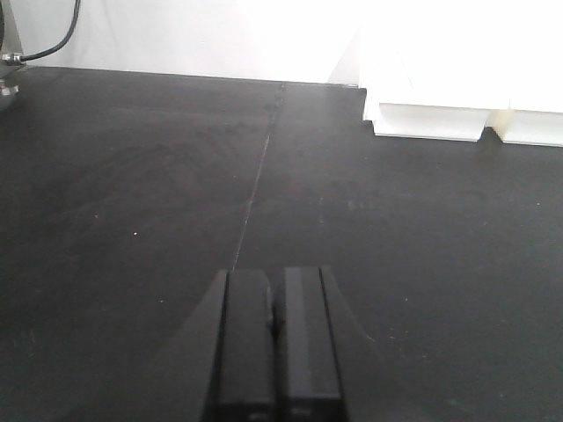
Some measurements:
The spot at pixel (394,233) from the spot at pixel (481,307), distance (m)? approx. 0.095 meters
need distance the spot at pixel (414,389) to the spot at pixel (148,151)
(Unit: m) approx. 0.377 meters
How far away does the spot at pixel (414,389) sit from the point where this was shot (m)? approx. 0.265 meters
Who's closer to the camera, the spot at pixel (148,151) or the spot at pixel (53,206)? the spot at pixel (53,206)
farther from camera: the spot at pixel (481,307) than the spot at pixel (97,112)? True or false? false
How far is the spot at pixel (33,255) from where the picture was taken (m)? approx. 0.354 meters
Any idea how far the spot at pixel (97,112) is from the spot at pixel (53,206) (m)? approx. 0.233 meters
